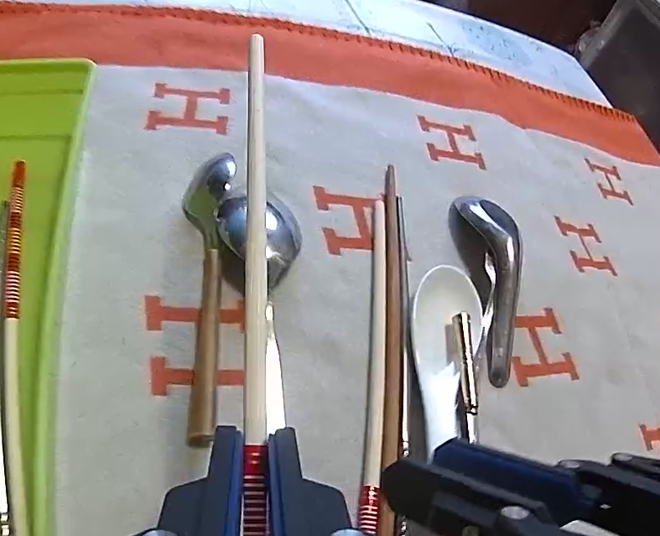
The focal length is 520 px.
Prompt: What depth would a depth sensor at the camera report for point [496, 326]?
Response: The camera is 25.2 cm from point [496, 326].

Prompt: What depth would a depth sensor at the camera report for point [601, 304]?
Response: The camera is 30.5 cm from point [601, 304].

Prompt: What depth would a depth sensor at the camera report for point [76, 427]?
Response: The camera is 16.9 cm from point [76, 427].

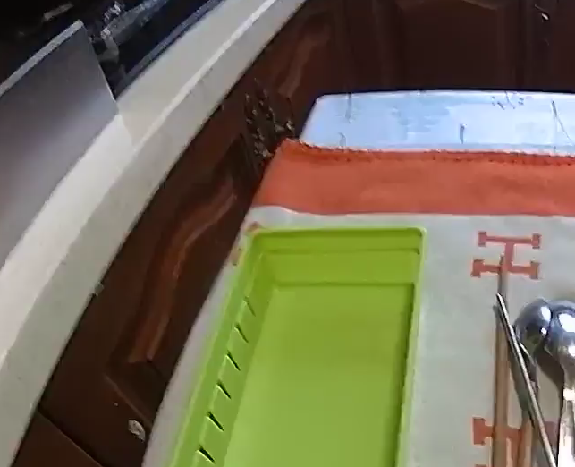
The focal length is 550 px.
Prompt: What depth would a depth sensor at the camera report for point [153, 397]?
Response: The camera is 44.7 cm from point [153, 397].

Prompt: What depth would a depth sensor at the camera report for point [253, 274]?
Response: The camera is 36.3 cm from point [253, 274].

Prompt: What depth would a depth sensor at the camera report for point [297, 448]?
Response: The camera is 29.3 cm from point [297, 448].

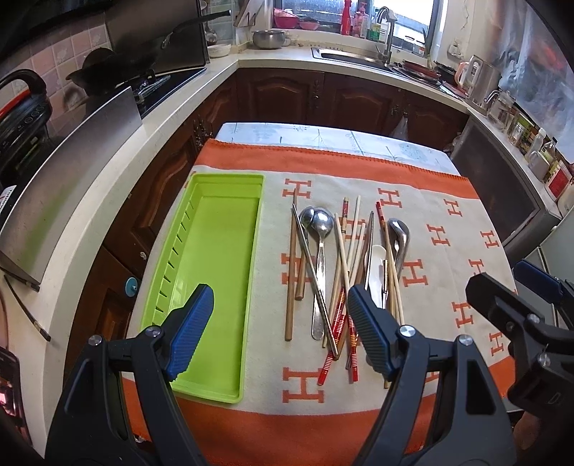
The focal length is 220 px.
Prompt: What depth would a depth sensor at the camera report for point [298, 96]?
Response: The camera is 81.0 cm from point [298, 96].

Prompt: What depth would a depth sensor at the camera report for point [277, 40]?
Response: The camera is 81.9 cm from point [277, 40].

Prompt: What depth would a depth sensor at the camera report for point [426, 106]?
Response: The camera is 73.4 cm from point [426, 106].

